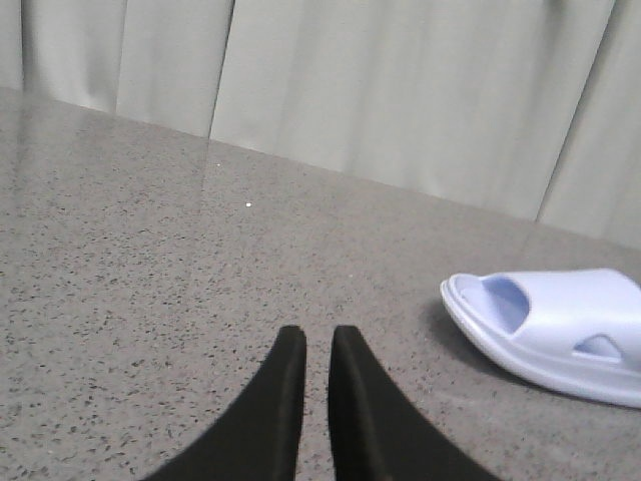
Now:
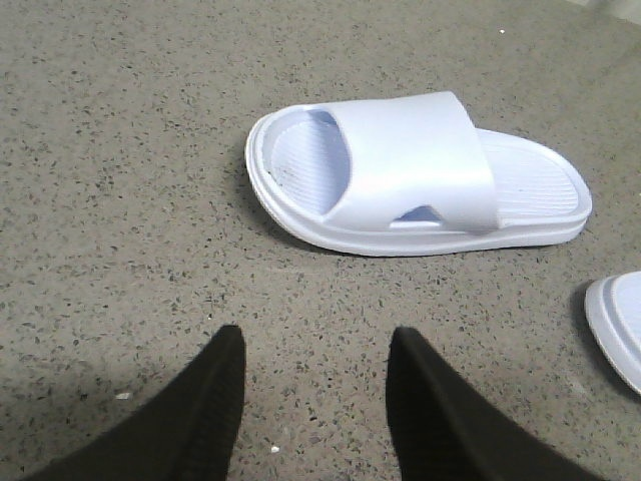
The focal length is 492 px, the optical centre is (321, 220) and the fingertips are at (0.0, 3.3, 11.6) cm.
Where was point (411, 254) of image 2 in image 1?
[595, 396]
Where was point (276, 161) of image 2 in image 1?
[465, 298]
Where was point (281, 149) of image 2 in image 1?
[467, 295]
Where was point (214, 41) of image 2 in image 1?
[401, 251]
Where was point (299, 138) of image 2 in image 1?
[477, 297]
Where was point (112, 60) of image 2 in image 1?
[336, 252]
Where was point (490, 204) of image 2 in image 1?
out of view
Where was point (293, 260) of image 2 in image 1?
[485, 380]
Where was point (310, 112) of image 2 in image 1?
[484, 282]
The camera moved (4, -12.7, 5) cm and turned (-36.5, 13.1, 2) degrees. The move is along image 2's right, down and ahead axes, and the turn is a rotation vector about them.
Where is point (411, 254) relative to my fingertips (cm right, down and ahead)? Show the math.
Same point in image 1: (595, 396)
Lens distortion: small
With the camera's turn undone = (595, 396) rotated by (36.5, -13.1, -2) degrees = (458, 62)
Shift in y = 62 − 254 = -192 px
Pixels from centre = 62 − 220 = -158 px
Depth = (focal length × move down − pixels from centre × move ahead) ÷ shift = (492 × (-12.7) − (-158) × 5) ÷ (-192) = (-6248.4 − (-790)) ÷ (-192) = -5458.4 ÷ (-192) = 28.4 cm
Right of the camera = (x − centre x) × depth ÷ focal length = (411 − 321) × 28.4 ÷ 492 = 5.2 cm
Down from the camera = (y − centre y) × depth ÷ focal length = (254 − 220) × 28.4 ÷ 492 = 2.0 cm
From the fingertips = (right, down, depth) − fingertips = (5.2, 2.0, 28.4) − (0.0, 3.3, 11.6) = (5.2, -1.3, 16.8) cm
Between the fingers? no
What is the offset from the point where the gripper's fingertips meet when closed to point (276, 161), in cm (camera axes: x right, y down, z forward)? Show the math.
Same point in image 1: (465, 298)
Lens distortion: small
With the camera's turn undone = (465, 298) rotated by (36.5, -13.1, -2) degrees = (351, -38)
Shift in y = -38 − 161 = -199 px
Pixels from centre = -38 − 220 = -258 px
Depth = (focal length × move down − pixels from centre × move ahead) ÷ shift = (492 × (-12.7) − (-258) × 5) ÷ (-199) = (-6248.4 − (-1290)) ÷ (-199) = -4958.4 ÷ (-199) = 24.9 cm
Right of the camera = (x − centre x) × depth ÷ focal length = (276 − 321) × 24.9 ÷ 492 = -2.3 cm
Down from the camera = (y − centre y) × depth ÷ focal length = (161 − 220) × 24.9 ÷ 492 = -3.0 cm
From the fingertips = (right, down, depth) − fingertips = (-2.3, -3.0, 24.9) − (0.0, 3.3, 11.6) = (-2.3, -6.3, 13.3) cm
Between the fingers? no
